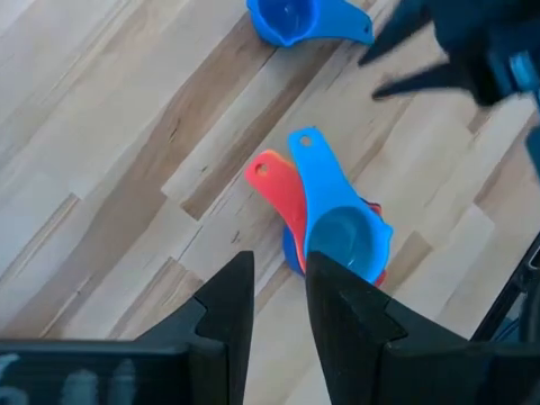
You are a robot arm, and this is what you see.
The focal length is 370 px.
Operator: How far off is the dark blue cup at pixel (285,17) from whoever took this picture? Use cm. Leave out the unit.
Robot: 33.7
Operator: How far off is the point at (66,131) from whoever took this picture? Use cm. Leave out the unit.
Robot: 30.1
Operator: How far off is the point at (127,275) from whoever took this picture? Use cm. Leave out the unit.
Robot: 31.5
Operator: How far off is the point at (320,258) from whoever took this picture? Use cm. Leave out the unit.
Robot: 10.2
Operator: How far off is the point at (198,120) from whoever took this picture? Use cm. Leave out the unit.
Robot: 33.1
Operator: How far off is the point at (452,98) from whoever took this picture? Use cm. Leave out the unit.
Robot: 40.4
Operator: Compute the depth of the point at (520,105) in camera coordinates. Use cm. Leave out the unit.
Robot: 42.8
